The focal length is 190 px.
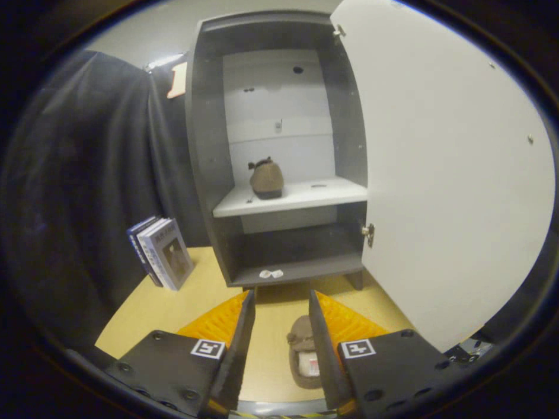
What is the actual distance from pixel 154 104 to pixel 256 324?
1121mm

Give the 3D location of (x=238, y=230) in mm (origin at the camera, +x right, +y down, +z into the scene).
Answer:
(-124, 70, 566)

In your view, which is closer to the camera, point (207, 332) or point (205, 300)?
point (207, 332)

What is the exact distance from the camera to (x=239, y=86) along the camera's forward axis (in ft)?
1.682

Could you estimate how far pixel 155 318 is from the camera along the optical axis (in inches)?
15.63

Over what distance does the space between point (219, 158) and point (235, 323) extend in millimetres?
447

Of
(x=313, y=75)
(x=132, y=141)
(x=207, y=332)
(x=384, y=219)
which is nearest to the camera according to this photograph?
(x=207, y=332)

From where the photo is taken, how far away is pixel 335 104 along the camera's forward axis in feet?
1.565

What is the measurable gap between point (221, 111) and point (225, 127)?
0.064 metres

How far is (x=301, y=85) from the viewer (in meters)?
0.526

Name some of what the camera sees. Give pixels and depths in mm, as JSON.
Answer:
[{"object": "cabinet", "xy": [205, 144], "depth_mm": 359}]

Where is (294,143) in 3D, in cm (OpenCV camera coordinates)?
(4.6, -24.5, 59.1)

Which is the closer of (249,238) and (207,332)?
(207,332)

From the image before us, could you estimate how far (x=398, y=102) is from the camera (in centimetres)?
20.8

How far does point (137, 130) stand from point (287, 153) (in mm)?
738

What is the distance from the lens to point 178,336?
0.062m

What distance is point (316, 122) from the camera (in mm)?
571

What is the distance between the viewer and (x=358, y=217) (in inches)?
17.90
